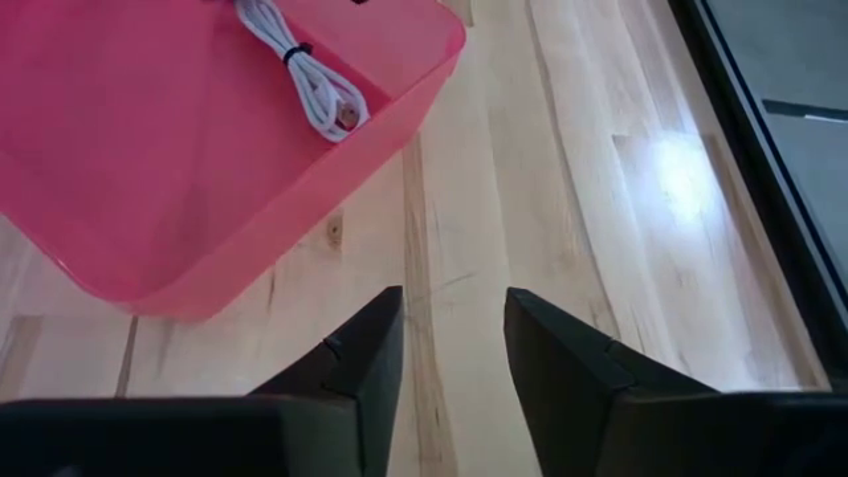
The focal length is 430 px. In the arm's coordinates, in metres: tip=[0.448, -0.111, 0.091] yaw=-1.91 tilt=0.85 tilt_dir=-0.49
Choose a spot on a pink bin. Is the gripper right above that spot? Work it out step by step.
Pink bin: at (172, 172)
Going straight down, the gripper lands at: (406, 377)
Gap right in the picture ≈ -0.120 m
Gap up in the picture ≈ 0.091 m
Picture right, in the arm's axes = (cos(yaw), sin(yaw)) = (cos(-1.91), sin(-1.91)) = (-0.333, -0.943)
Picture up, in the arm's axes = (-sin(yaw), cos(yaw)) = (0.943, -0.333)
Move = gap right × picture right + gap up × picture up = -0.120 × (-0.333, -0.943) + 0.091 × (0.943, -0.333) = (0.126, 0.083) m
Goal = tip + move = (0.448, -0.111) + (0.126, 0.083) = (0.574, -0.028) m
Distance to move = √(0.126² + 0.083²) = 0.151 m
Lined up (within 0.02 m)? 0.151 ≥ 0.02, so no
